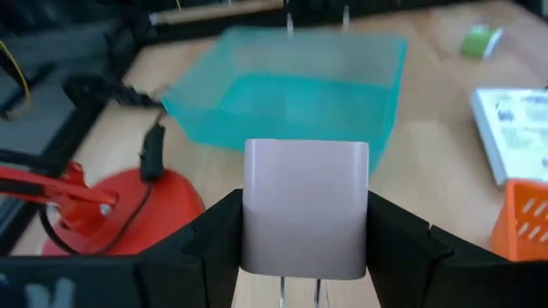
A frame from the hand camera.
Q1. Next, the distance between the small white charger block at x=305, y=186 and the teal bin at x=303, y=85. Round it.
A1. I get 14 in.

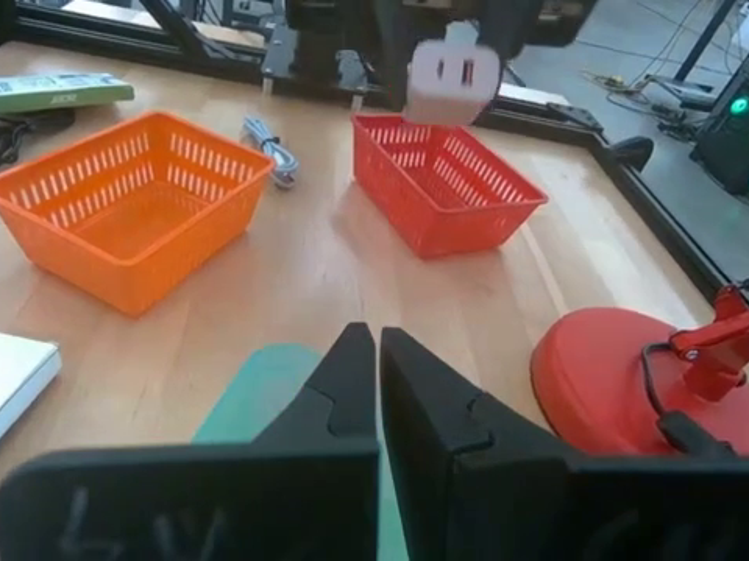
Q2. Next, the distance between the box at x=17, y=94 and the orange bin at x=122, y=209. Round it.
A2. I get 6 in.

